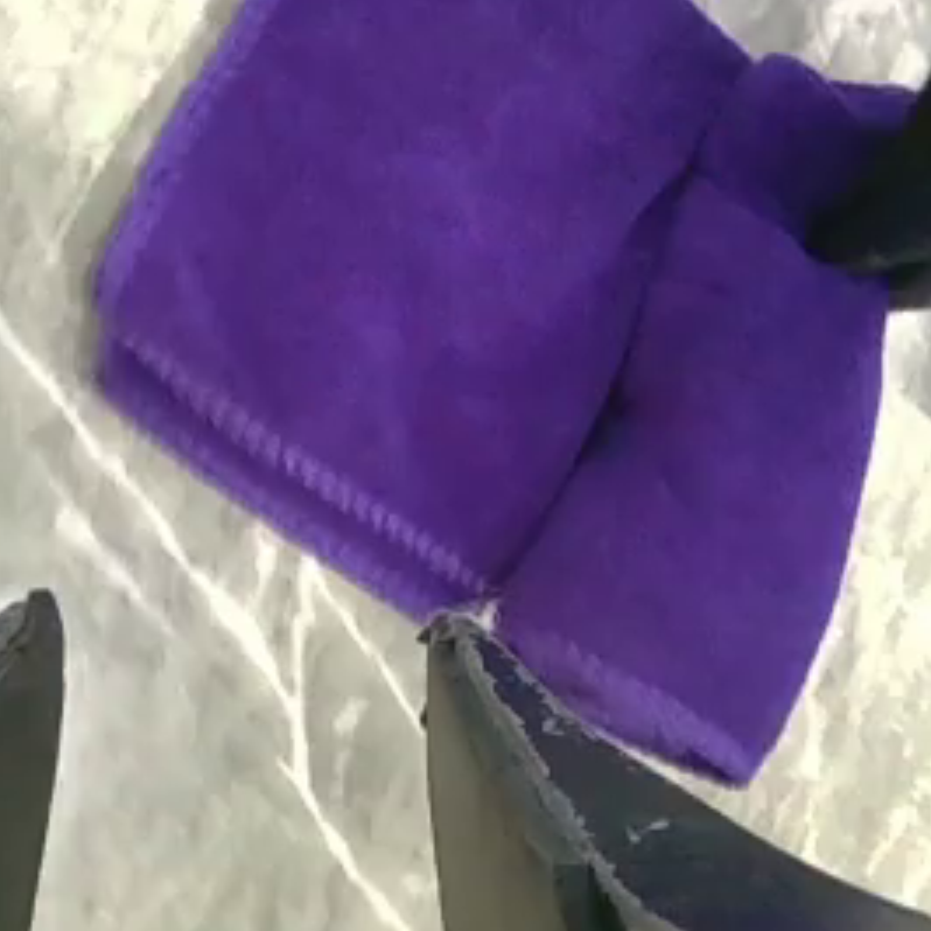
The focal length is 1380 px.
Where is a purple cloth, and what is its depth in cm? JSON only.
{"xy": [460, 288], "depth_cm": 28.8}
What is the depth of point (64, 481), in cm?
26.0
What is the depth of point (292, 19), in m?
0.273
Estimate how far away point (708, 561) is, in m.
0.276
